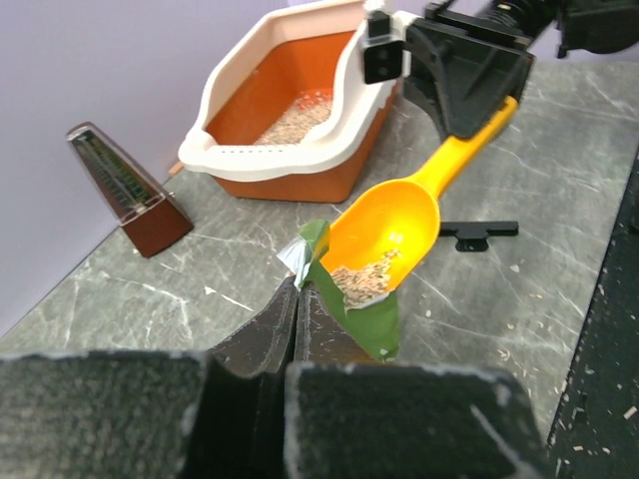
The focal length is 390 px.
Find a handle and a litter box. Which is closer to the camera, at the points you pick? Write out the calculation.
Handle: at (455, 152), depth ≈ 27.2 cm
Litter box: at (292, 72), depth ≈ 78.1 cm
Compare the depths: 27.2 < 78.1
Answer: handle
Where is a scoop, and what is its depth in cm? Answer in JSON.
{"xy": [395, 215], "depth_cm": 27.0}
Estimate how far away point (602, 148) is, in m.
0.491
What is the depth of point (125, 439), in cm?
3.0
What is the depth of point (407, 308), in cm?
42.9
